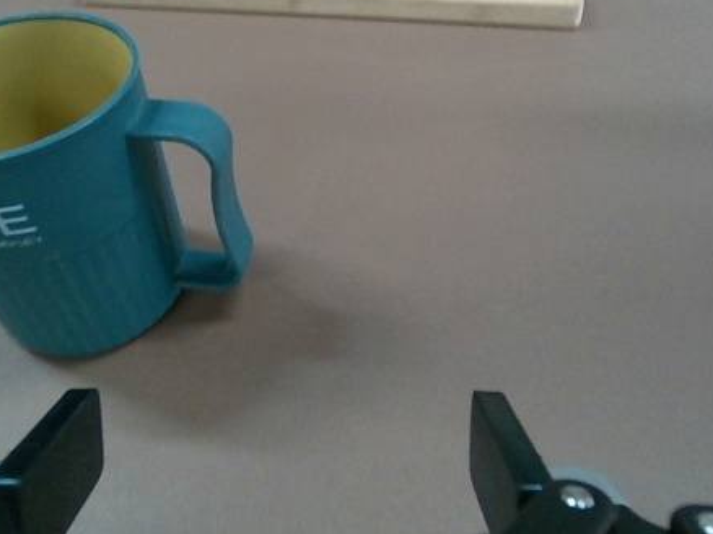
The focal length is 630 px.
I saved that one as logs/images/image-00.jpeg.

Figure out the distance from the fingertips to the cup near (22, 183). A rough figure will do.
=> 96mm
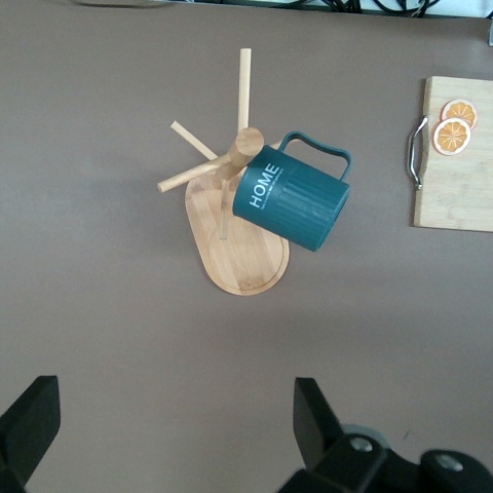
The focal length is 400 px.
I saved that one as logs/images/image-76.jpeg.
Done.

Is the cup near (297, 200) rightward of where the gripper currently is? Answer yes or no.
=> yes
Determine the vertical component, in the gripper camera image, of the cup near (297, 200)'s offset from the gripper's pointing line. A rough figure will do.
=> up 90mm
